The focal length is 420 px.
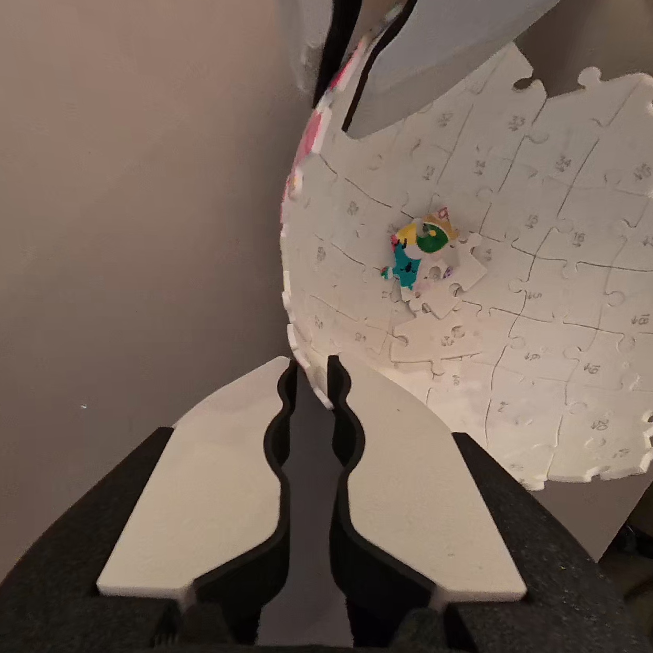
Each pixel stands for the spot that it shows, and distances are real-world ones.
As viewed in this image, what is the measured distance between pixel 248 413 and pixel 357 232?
0.094 metres

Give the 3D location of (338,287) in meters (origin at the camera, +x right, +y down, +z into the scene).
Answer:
(0.004, -0.013, 0.164)

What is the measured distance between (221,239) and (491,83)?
108 millimetres

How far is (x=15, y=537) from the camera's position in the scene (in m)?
0.162

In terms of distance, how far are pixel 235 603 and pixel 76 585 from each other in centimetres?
2.4

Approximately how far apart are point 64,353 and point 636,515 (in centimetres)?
45.2

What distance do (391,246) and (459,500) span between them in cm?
12.3

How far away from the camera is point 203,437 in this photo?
0.292 ft

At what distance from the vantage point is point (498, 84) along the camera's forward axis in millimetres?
151

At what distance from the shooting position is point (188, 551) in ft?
0.207

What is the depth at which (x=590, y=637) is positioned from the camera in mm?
53

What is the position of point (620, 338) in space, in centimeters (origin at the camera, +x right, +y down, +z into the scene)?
(10.2, 0.6, 15.1)

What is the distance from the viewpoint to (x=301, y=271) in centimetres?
13.5

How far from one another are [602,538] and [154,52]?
0.326 m

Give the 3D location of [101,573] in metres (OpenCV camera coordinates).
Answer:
(-0.035, 0.038, 0.059)

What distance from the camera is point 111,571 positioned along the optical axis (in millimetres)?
59

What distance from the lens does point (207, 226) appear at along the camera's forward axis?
0.574 feet

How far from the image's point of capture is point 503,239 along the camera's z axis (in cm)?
17.6
